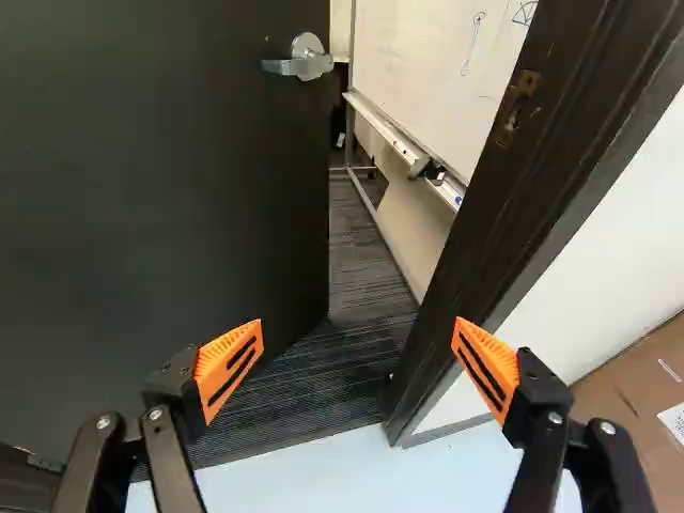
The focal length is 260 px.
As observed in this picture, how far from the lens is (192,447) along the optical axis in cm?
86.0

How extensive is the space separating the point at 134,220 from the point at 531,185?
0.630 meters

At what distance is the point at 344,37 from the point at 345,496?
367.9 centimetres

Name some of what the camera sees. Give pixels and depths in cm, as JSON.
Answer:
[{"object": "whiteboard", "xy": [428, 59], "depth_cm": 93.6}, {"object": "ledge", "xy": [390, 140], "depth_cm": 120.9}]

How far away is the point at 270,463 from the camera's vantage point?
852mm

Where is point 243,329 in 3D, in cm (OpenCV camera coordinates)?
(-7.0, 4.0, 16.5)

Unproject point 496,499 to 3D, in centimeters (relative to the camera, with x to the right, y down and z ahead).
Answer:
(47.8, 75.5, 80.8)

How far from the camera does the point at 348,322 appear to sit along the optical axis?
1.258 metres

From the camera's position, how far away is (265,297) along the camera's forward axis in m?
0.860

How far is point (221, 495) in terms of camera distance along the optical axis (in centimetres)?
78.5

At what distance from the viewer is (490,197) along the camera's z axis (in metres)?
0.314

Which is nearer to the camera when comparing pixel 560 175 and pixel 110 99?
pixel 560 175

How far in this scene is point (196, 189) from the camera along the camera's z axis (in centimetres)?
52.3

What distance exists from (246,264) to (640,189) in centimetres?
77.5

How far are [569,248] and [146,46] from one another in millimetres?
664

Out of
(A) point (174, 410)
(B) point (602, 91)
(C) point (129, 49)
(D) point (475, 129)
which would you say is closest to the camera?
(A) point (174, 410)

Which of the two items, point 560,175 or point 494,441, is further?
point 494,441

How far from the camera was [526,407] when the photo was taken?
109 millimetres
